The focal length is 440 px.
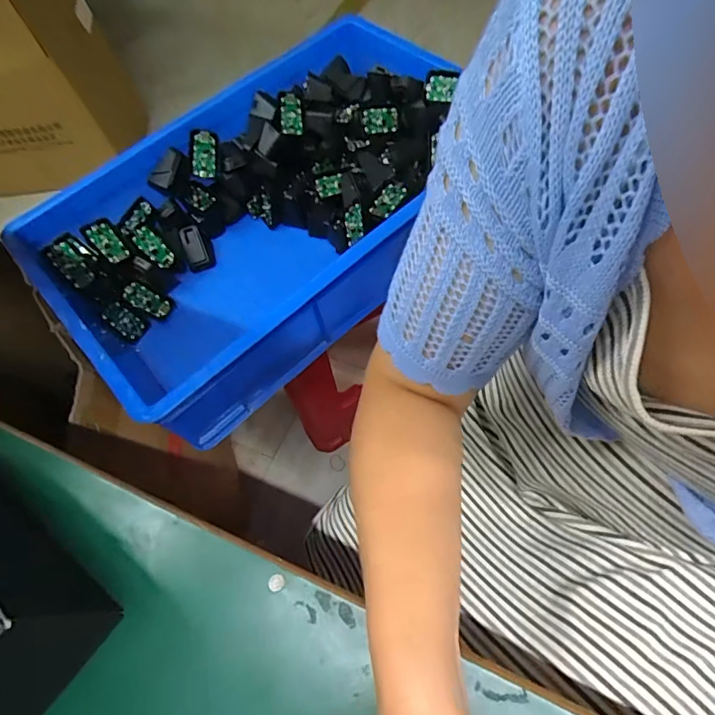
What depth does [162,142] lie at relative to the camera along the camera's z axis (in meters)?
0.660

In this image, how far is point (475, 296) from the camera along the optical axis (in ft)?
0.727

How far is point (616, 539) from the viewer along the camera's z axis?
13.42 inches

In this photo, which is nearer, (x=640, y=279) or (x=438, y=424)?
(x=640, y=279)

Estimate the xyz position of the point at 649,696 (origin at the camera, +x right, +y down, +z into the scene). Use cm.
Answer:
(19.4, 22.5, 27.6)

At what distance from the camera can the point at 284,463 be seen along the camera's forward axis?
3.399 feet

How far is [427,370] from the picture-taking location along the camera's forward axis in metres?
0.261

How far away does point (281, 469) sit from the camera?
1.034m

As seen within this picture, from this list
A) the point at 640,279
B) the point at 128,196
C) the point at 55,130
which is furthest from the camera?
the point at 55,130

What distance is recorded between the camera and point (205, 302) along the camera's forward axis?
27.25 inches

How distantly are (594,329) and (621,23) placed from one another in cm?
11.1

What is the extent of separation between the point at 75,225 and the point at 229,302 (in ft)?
0.770

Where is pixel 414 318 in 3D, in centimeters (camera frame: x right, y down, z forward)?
(3.3, -2.2, 25.0)

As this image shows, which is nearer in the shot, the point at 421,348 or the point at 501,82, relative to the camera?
the point at 501,82

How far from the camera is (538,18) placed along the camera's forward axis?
15.9cm

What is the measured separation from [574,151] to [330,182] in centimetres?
56.1

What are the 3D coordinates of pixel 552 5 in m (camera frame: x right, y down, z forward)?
(0.068, -0.123, 0.156)

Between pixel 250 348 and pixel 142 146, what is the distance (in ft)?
1.234

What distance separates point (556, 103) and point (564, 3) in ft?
0.096

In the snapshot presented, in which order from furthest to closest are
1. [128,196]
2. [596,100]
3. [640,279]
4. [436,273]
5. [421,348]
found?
[128,196], [421,348], [436,273], [640,279], [596,100]

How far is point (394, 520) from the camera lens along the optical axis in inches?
9.11

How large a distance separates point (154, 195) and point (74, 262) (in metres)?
0.160

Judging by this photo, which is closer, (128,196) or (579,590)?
(579,590)
